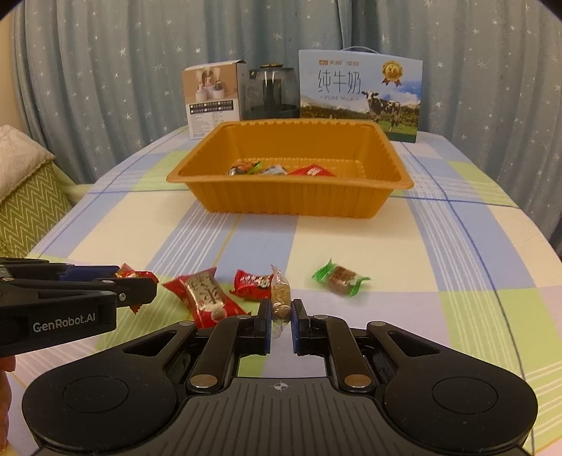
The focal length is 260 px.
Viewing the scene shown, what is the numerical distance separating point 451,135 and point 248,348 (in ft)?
2.892

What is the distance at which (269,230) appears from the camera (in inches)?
11.46

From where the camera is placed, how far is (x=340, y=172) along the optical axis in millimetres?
388

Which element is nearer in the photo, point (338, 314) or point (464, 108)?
point (338, 314)

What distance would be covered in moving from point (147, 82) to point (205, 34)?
27.8 centimetres

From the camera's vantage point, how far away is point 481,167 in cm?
67.1

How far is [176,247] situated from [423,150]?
0.519m

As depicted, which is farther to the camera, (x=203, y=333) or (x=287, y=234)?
(x=287, y=234)

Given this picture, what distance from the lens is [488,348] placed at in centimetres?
15.3

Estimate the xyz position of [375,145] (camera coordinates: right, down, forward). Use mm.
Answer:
(141, -145, 353)

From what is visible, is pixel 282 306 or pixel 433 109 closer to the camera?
pixel 282 306

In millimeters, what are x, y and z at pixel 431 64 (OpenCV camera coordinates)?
(431, -510, 526)

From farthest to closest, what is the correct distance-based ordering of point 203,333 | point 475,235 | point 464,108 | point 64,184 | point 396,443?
point 64,184 > point 464,108 > point 475,235 > point 203,333 > point 396,443

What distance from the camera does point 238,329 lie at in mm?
86

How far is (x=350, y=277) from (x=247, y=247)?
11.3cm

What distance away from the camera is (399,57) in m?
0.409

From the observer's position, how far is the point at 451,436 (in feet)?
0.107

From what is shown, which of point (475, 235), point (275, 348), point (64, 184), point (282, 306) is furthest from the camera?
point (64, 184)

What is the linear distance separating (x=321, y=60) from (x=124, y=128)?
783 mm

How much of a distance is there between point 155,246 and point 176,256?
38 millimetres

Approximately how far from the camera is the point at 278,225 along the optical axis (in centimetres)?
29.8

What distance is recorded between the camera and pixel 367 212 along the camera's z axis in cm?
28.9

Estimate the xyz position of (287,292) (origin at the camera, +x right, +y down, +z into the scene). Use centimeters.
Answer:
(0.4, 2.7, 14.0)
